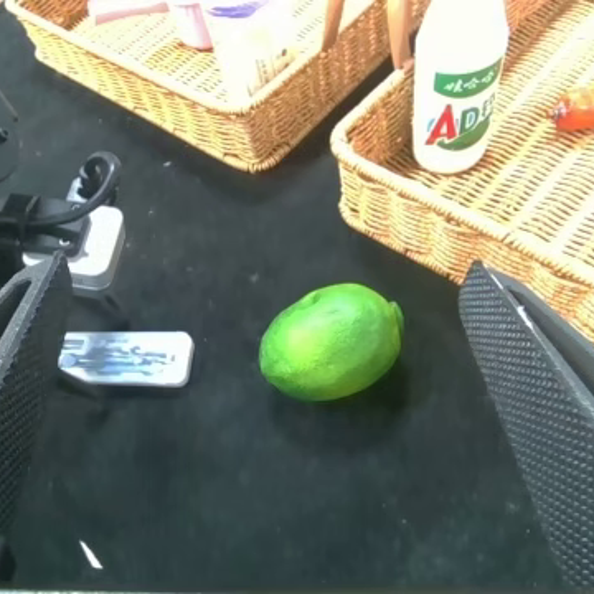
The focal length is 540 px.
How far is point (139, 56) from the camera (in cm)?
57.7
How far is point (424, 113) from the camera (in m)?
0.351
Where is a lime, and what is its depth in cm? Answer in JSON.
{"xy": [330, 344], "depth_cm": 28.7}
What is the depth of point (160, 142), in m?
0.505
